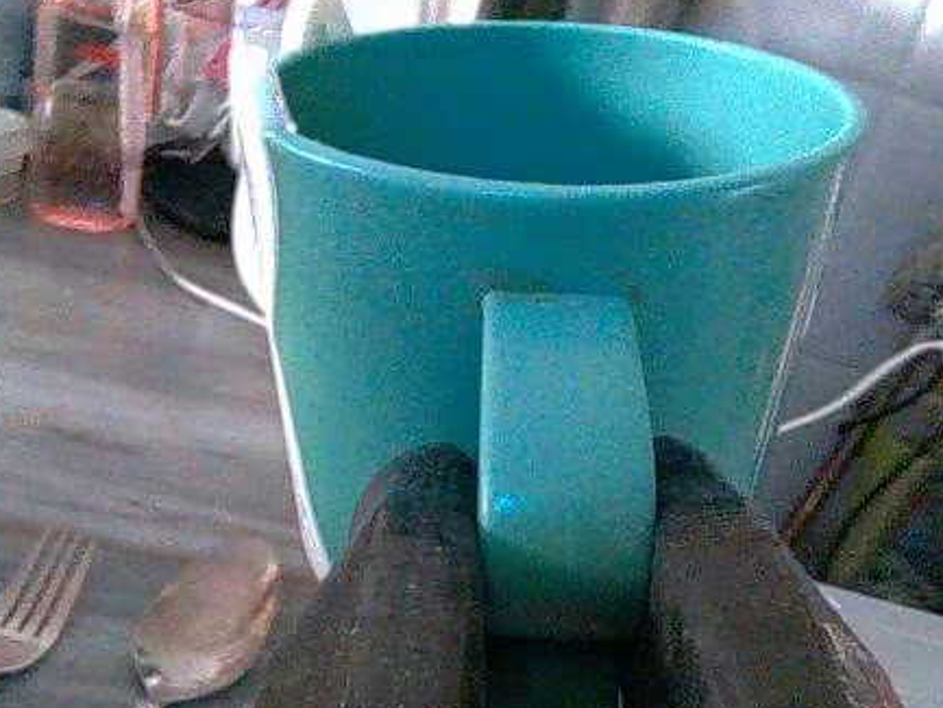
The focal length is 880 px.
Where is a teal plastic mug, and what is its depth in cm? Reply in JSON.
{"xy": [541, 236], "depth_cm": 8.7}
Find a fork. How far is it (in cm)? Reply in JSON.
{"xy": [14, 637], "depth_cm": 27.6}
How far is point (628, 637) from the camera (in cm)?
7.5
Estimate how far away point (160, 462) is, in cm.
38.6
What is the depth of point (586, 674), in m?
0.078
